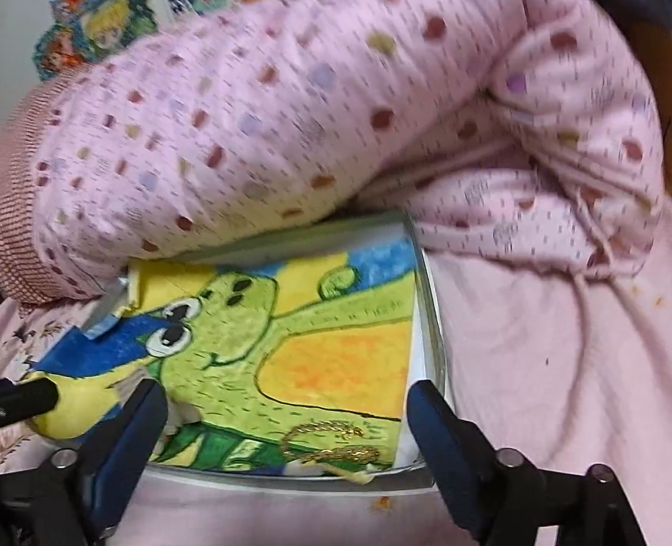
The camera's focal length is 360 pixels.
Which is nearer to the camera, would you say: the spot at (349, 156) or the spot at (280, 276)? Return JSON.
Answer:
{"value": "spot at (349, 156)"}
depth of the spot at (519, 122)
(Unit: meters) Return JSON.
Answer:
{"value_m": 0.237}
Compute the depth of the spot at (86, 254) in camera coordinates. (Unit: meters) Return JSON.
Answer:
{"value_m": 0.344}
